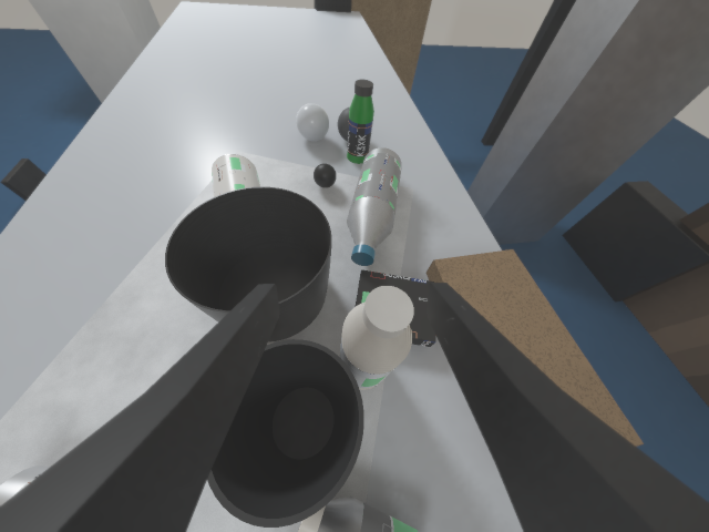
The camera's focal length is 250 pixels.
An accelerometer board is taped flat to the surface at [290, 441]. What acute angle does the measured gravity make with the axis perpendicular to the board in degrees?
0 degrees
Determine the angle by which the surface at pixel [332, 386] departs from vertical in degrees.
11 degrees
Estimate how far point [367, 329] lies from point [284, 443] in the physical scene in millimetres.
163 millimeters
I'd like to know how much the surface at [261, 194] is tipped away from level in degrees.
88 degrees
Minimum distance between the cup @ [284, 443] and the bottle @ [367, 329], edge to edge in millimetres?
7 millimeters
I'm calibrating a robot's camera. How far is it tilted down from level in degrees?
57 degrees
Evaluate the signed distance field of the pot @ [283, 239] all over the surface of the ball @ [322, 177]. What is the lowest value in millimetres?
130 millimeters
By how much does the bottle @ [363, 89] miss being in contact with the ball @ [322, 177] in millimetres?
68 millimeters
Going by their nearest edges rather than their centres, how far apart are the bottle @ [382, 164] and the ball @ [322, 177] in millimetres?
41 millimeters
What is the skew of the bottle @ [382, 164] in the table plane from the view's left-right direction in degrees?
79 degrees
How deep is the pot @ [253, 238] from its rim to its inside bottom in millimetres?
101 millimeters
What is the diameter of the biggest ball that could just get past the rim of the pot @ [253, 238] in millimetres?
147 millimeters
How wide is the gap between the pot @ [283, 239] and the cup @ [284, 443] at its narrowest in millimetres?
32 millimeters
